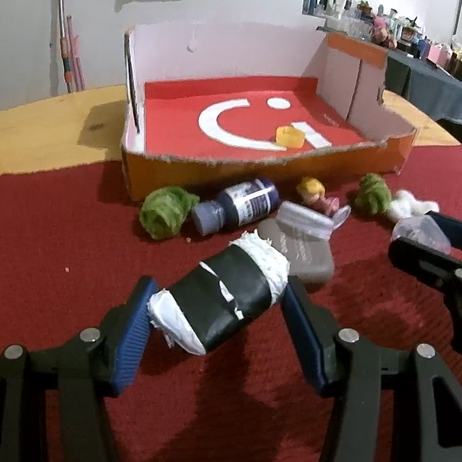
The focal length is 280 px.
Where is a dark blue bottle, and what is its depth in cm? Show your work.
Position in the image: (244, 203)
Opposite edges: (194, 222), (277, 190)
Apparent size = sqrt((277 - 194)^2 + (222 - 190)^2) = 89 px
Real size: about 6.2 cm
Depth = focal length * real size / apparent size = 280 * 6.2 / 89 = 19.5 cm
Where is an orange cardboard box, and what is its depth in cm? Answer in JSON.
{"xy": [212, 91], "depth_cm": 35.8}
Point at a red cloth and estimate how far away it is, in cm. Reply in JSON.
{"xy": [26, 260], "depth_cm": 16.4}
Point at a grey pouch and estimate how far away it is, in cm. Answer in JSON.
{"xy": [309, 256], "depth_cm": 15.6}
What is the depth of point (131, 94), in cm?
24.3
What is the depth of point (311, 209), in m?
0.207
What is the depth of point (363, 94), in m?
0.293
